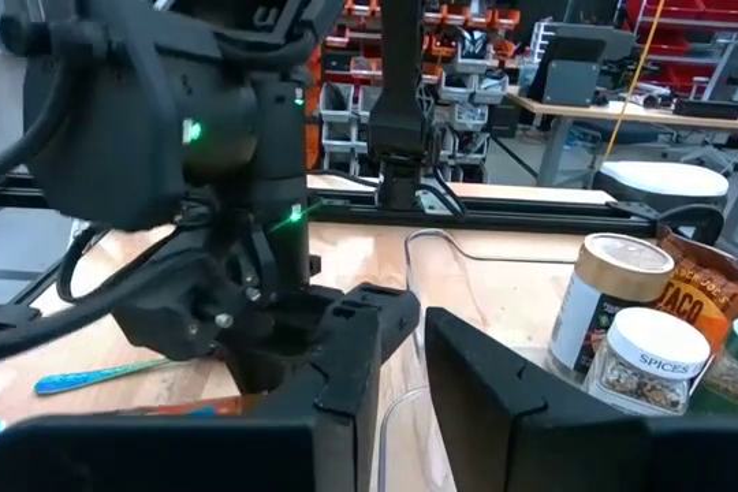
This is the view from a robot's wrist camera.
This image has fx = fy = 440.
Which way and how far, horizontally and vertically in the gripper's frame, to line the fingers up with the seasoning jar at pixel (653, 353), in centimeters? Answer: right by 14.1 cm, then down by 7.3 cm
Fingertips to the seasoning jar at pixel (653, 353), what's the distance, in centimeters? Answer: 18.5 cm
